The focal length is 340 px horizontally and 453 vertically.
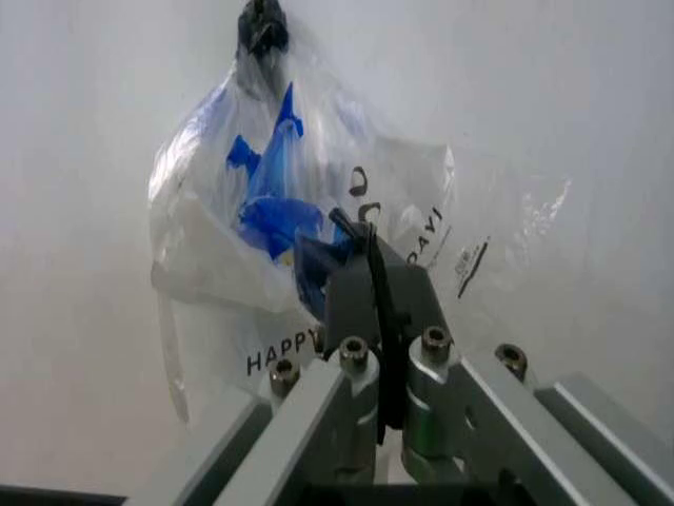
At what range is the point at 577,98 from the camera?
0.39 metres

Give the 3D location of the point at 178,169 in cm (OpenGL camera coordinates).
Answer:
(-20.0, 8.4, -44.0)

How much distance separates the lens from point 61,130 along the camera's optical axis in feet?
1.65

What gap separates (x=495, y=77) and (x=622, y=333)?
0.29 m

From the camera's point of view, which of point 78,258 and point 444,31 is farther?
point 78,258

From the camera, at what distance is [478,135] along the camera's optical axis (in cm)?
41.0

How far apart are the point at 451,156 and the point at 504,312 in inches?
6.62

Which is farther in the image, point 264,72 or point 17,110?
point 17,110

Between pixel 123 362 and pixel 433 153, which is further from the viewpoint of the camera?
pixel 123 362

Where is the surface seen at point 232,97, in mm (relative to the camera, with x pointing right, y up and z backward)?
(-125, 147, -422)

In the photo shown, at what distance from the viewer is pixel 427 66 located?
40.5 cm

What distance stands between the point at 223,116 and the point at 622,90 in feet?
1.52

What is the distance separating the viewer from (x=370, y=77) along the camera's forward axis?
418mm

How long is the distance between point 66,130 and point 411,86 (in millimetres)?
496

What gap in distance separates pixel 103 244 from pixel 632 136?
0.72 meters

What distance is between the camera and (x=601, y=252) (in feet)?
1.35

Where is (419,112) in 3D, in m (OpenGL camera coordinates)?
(0.105, 0.132, -0.416)

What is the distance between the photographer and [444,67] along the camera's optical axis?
0.40m

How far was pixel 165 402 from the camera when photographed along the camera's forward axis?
1.854ft

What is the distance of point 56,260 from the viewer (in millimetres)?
549

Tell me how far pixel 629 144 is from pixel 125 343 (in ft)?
2.38
